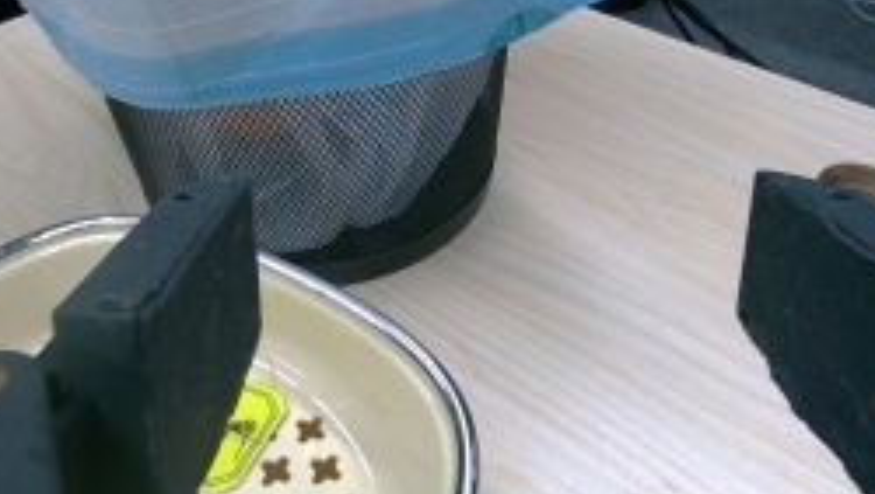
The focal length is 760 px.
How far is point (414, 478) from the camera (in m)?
0.156
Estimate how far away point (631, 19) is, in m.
1.856
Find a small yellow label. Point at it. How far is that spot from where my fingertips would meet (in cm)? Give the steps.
Where the fingertips would meet: pixel (492, 211), depth ≈ 11.2 cm
Small yellow label: pixel (260, 408), depth ≈ 18.3 cm
Ahead = object depth - fingertip depth = 18.3 - 11.2 = 7.1 cm
Right of the fingertips ≈ -5.0 cm
Down from the fingertips ≈ 5.2 cm
Straight-line distance = √(ahead² + right² + down²) = √(7.1² + (-5.0)² + 5.2²) = 10.1 cm
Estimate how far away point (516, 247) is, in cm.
37.4
